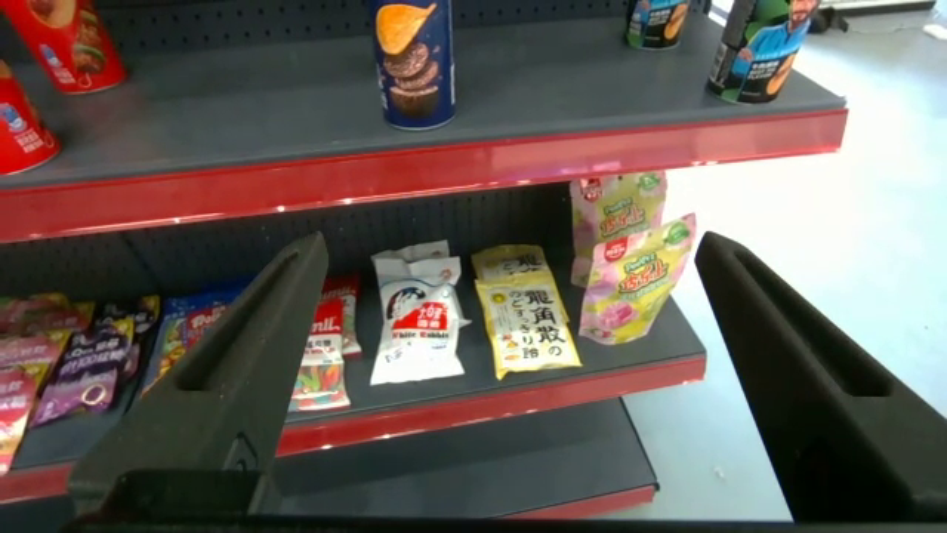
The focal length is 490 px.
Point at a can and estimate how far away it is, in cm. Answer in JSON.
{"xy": [412, 21], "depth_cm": 35.8}
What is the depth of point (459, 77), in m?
0.508
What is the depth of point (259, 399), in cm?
8.4
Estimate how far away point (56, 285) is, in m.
0.825
